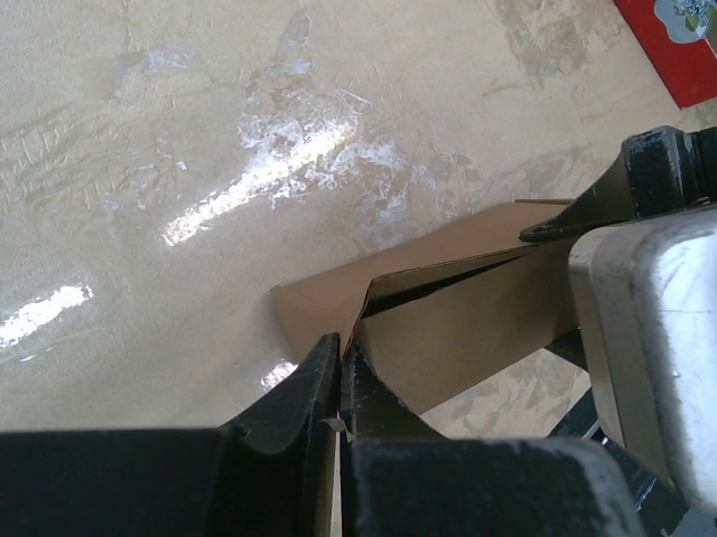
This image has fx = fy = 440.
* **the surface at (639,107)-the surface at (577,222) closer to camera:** the surface at (577,222)
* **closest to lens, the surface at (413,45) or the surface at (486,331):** the surface at (486,331)
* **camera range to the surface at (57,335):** 21.1 centimetres
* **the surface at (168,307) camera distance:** 23.0 centimetres
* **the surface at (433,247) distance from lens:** 24.9 centimetres
